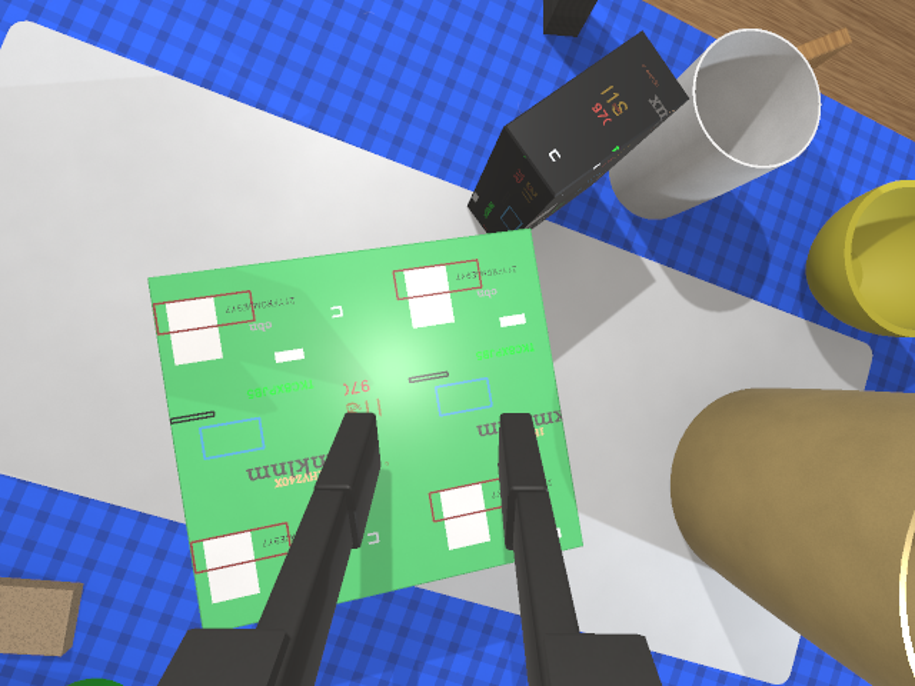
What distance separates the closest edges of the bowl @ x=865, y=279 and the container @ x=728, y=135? 3 inches
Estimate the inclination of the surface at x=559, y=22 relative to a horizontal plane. 90 degrees
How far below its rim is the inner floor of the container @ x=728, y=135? 3 inches
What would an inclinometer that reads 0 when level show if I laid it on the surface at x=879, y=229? 55 degrees
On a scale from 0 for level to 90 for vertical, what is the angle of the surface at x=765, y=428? 88 degrees
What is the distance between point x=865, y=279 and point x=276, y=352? 15 inches
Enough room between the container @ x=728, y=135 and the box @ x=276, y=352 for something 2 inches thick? yes
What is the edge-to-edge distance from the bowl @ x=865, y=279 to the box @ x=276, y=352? 8 inches
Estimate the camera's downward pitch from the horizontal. 82 degrees
